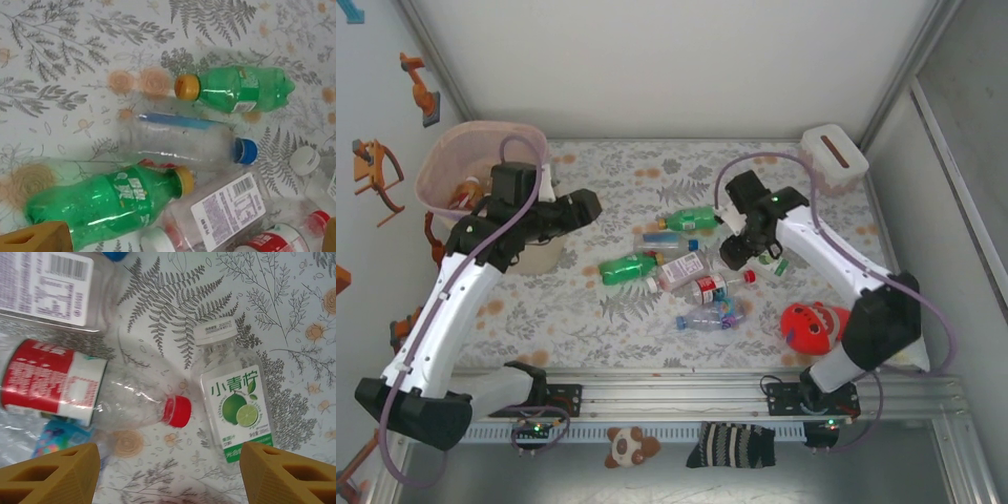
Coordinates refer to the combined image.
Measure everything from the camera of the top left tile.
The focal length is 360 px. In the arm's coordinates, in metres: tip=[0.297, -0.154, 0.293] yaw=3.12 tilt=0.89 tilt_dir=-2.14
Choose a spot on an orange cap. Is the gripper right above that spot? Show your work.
Orange cap: pixel (188, 87)
Going straight down, the gripper lands at: (32, 218)
Offset right in the picture ≈ 0.142 m
Offset up in the picture ≈ 0.136 m
Picture right, in the arm's axes = (cos(yaw), sin(yaw)) = (cos(3.12), sin(3.12)) = (-1.000, 0.022)
Picture up, in the arm's axes = (-sin(yaw), cos(yaw)) = (-0.022, -1.000)
Move = offset right × picture right + offset up × picture up = 0.142 × (-1.000, 0.022) + 0.136 × (-0.022, -1.000) = (-0.145, -0.133) m
Goal = tip + move = (0.297, -0.154) + (-0.145, -0.133) = (0.152, -0.287) m
Length of the move = √((-0.145)² + (-0.133)²) = 0.197 m
Lined up (within 0.02 m)? 0.197 ≥ 0.02, so no
